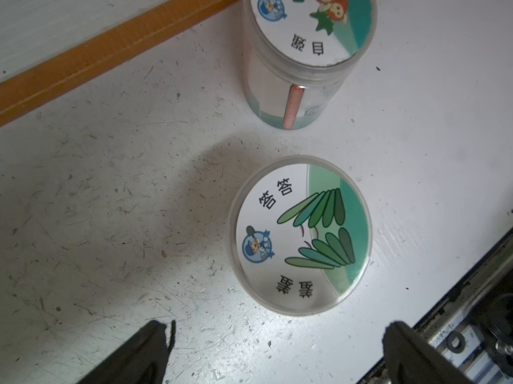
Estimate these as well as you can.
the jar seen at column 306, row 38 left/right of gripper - Right.
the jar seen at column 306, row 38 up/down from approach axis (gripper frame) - Up 108 millimeters.
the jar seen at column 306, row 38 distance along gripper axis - 96 millimeters.
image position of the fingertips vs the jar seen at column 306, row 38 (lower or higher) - Lower.
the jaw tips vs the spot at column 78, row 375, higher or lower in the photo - Higher.
